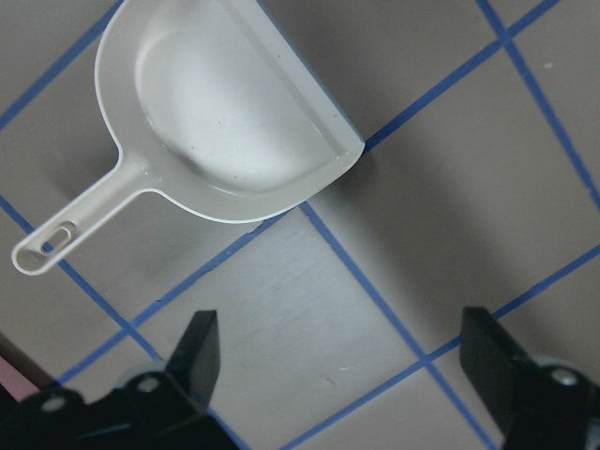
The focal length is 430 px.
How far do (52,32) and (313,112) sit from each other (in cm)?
26.2

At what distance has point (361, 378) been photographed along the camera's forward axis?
0.48m

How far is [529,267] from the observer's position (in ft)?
1.50

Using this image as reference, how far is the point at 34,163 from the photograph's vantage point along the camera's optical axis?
0.43 metres

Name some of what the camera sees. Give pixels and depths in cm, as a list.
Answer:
- dustpan [225, 123]: 41.6 cm

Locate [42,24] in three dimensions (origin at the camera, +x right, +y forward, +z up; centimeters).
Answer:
(-25.0, 41.2, 19.1)

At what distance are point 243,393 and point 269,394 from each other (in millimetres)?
29

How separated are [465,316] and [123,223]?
38.1 cm

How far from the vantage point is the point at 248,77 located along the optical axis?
40.6 centimetres

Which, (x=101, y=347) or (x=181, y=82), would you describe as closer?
(x=181, y=82)

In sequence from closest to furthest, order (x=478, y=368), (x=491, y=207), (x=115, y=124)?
1. (x=478, y=368)
2. (x=115, y=124)
3. (x=491, y=207)

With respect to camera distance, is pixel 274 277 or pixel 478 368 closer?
pixel 478 368

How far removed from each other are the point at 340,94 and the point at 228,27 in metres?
0.12

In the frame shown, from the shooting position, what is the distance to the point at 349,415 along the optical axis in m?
0.49

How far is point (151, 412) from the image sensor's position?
0.310 feet

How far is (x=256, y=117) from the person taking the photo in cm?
41.4

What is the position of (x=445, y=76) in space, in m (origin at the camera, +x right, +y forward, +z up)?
(0.138, 0.422, 0.144)

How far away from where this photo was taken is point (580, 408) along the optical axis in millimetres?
94
